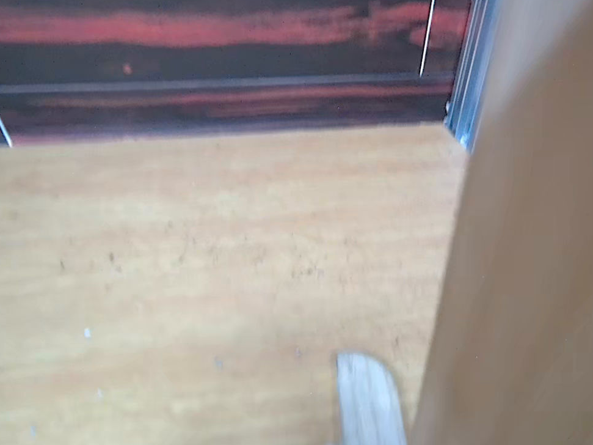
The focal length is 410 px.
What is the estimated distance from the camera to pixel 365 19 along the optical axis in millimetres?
433

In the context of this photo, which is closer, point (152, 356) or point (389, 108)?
point (152, 356)

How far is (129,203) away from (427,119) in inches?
13.81

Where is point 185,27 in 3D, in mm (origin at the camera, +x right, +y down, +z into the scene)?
(-106, -178, 423)

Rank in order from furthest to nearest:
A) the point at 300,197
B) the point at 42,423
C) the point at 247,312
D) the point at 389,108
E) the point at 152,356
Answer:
the point at 389,108 → the point at 300,197 → the point at 247,312 → the point at 152,356 → the point at 42,423

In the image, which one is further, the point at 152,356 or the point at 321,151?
the point at 321,151

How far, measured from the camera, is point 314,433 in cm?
19.3

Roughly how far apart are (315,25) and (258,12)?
0.193 feet

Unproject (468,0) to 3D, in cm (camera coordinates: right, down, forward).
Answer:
(18.4, -21.8, 43.3)

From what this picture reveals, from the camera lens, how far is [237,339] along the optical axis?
239 mm

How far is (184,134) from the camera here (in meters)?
0.484

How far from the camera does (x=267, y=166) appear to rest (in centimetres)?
39.9

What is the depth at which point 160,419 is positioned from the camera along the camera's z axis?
20.1 centimetres

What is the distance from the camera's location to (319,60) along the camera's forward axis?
0.453 m

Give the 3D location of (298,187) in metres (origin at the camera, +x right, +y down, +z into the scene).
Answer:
(0.004, -0.028, 0.371)

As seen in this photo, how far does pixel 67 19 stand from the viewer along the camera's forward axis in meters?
0.411

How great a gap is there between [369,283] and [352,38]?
0.278 m

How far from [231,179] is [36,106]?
235 millimetres

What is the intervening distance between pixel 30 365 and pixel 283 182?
0.742 feet

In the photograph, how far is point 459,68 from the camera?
46.6 cm

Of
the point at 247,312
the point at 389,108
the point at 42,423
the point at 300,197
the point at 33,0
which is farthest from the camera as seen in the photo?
the point at 389,108

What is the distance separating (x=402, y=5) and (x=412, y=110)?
109 mm

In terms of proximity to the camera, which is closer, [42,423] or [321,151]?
[42,423]
